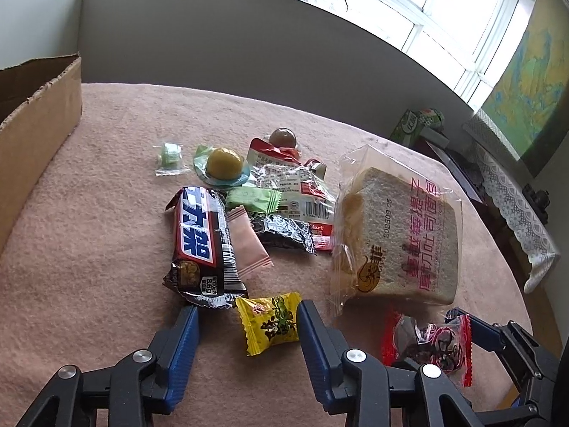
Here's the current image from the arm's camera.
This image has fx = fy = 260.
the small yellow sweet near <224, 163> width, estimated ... 1.0 inches.
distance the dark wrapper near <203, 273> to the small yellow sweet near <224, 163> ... 3.7 inches.
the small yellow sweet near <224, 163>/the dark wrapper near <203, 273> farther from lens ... The small yellow sweet.
